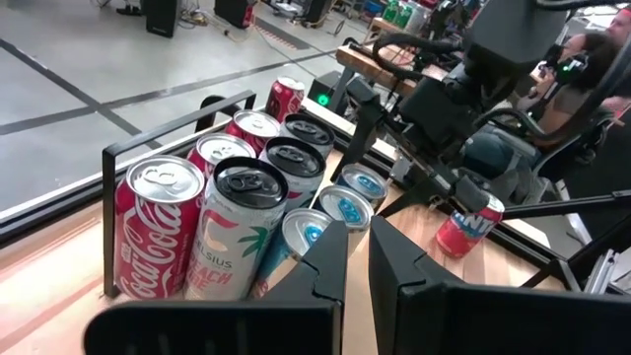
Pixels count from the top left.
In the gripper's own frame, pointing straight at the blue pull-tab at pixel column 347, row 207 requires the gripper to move down.
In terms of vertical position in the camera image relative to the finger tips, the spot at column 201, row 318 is further down.
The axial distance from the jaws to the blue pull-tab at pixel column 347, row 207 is 14.9 centimetres.
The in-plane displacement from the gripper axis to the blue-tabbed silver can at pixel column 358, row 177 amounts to 2.9 centimetres to the right and 5.0 centimetres down.
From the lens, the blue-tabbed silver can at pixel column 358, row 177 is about 31.5 centimetres away.
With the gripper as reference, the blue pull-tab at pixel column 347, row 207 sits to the right.
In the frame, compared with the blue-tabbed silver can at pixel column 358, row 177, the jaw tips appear lower.
